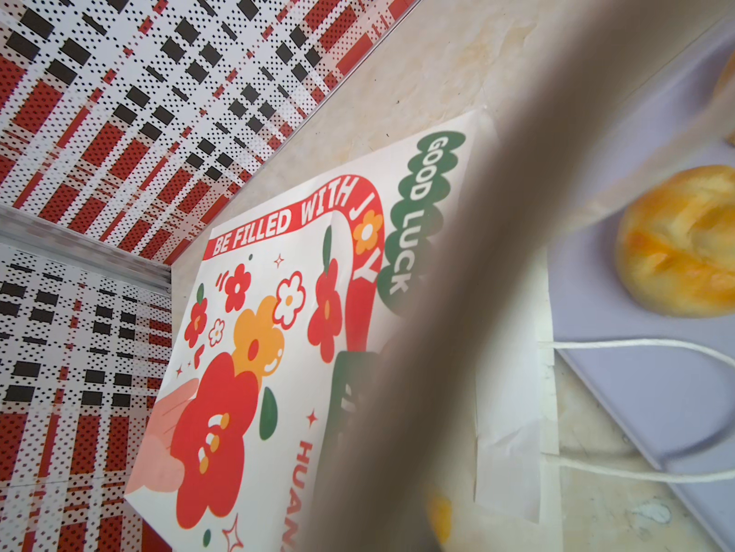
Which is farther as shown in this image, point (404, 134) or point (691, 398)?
point (404, 134)

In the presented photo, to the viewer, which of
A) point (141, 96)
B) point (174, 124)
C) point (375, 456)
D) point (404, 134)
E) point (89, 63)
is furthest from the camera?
point (174, 124)

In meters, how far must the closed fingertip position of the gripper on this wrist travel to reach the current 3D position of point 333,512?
0.094

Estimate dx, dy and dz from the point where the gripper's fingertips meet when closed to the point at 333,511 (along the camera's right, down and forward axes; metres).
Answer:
(-0.021, 0.063, 0.066)

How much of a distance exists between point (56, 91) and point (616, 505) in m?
0.676

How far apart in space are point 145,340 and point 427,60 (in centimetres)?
59.8

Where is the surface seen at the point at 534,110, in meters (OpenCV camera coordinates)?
(0.156, -0.143, 0.279)

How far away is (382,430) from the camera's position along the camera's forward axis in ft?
0.609

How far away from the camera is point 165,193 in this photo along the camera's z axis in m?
0.547

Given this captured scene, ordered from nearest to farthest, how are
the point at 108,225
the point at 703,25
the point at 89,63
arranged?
the point at 703,25 < the point at 89,63 < the point at 108,225

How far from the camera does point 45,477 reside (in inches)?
14.08

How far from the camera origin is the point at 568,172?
0.793 feet

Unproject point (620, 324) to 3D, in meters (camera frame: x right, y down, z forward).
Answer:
(0.162, 0.029, 0.190)

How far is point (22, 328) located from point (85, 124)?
265mm

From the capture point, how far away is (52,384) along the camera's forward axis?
413 mm

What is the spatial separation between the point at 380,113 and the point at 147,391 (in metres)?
0.519

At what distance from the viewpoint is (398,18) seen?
494 millimetres

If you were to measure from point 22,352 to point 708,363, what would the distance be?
26.27 inches

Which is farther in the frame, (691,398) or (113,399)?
(113,399)

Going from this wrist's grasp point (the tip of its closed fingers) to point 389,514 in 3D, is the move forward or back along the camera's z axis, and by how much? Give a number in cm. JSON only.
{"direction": "back", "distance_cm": 3.0}

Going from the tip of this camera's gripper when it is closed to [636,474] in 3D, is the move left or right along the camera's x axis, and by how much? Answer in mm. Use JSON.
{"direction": "right", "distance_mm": 146}

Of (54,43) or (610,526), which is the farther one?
(54,43)

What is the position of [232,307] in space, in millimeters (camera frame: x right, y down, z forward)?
(-126, 27, 299)

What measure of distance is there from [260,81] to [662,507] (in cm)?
61.8

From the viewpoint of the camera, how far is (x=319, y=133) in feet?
1.542

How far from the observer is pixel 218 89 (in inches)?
18.89

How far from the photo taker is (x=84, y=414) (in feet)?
1.375
